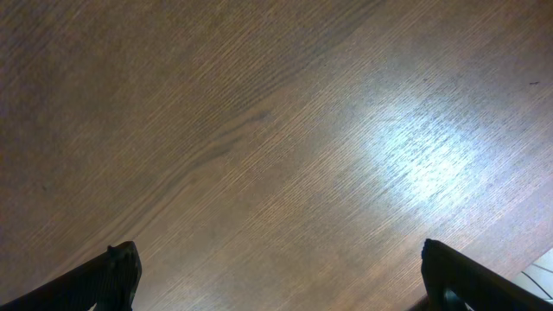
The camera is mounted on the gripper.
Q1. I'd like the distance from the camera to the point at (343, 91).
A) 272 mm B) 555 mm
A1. A

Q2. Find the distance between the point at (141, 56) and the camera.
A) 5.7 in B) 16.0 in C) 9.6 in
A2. C

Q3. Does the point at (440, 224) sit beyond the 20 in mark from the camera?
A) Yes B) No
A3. B

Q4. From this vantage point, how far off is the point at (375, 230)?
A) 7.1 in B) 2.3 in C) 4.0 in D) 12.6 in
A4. D

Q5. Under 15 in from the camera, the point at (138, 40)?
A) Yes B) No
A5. A

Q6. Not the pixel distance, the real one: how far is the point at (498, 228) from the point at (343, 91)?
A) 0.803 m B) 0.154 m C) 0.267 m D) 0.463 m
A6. C

